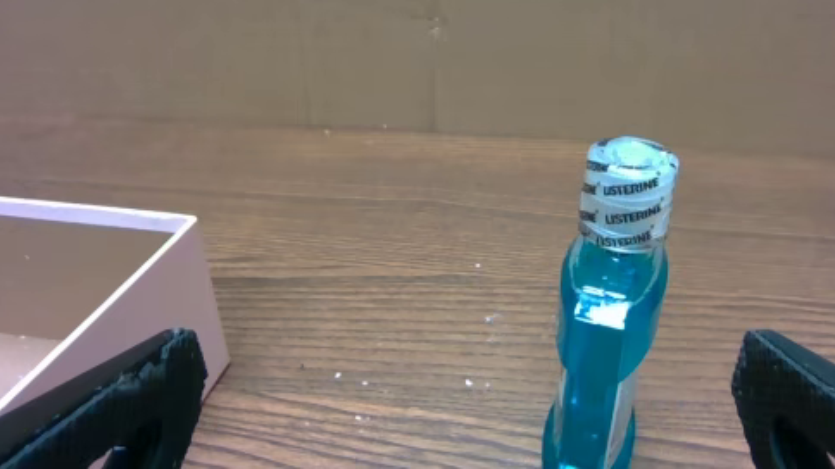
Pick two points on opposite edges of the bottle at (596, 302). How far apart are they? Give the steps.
Physical span ≈ 3.6 cm
Endpoints: (561, 299), (659, 309)
Span in the image = √((659 - 561)² + (309 - 299)²) = 99 px
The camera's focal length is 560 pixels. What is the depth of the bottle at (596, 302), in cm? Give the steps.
Depth = focal length × physical span / span in the image = 560 × 3.6 / 99 = 20.4 cm
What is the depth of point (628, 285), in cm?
19.3
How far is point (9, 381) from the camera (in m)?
0.317
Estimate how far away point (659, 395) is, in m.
0.315
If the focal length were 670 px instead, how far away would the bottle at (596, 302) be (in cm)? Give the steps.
Depth = focal length × physical span / span in the image = 670 × 3.6 / 99 = 24.4 cm
